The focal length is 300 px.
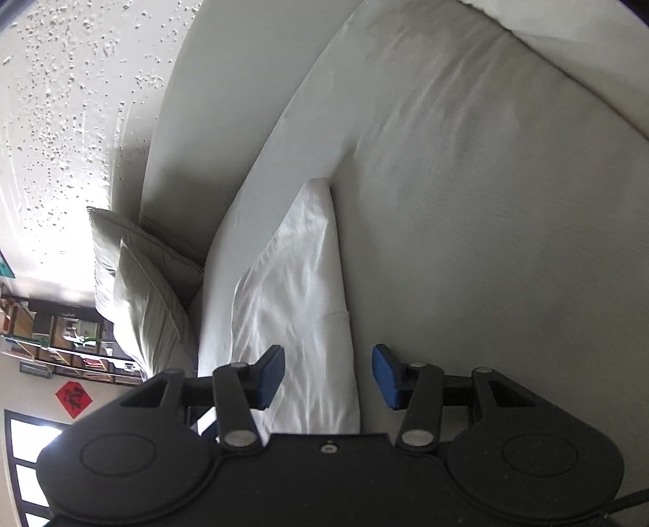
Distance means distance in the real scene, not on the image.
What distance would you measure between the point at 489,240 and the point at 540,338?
50mm

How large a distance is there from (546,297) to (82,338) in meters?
2.170

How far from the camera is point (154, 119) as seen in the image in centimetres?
61.0

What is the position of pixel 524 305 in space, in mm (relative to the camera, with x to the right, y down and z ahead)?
(75, 9, 100)

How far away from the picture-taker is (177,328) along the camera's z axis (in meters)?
0.720

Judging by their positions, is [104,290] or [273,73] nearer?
[273,73]

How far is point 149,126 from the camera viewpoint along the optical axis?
0.623 m

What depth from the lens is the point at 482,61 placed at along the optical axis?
13.1cm

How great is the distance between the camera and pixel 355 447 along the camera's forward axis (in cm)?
5.5

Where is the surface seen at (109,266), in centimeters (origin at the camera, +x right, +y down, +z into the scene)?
(-77.1, -5.1, 84.8)

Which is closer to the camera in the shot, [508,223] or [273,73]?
[508,223]

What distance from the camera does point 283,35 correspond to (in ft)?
1.178

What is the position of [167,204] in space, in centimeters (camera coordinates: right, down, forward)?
(-44.8, -20.9, 72.3)

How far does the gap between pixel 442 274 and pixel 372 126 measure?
0.508 feet

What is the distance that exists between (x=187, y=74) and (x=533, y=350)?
64.3 centimetres

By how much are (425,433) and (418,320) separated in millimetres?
91

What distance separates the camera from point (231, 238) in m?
0.552

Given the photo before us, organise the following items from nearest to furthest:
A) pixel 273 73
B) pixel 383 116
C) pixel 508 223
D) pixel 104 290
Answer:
pixel 508 223 → pixel 383 116 → pixel 273 73 → pixel 104 290

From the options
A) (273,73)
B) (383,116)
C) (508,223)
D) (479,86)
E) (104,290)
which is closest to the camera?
(508,223)

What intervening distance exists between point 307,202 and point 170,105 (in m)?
0.476

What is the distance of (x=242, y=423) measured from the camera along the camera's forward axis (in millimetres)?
62

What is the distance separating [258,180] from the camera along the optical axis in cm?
46.5

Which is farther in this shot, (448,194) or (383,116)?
(383,116)
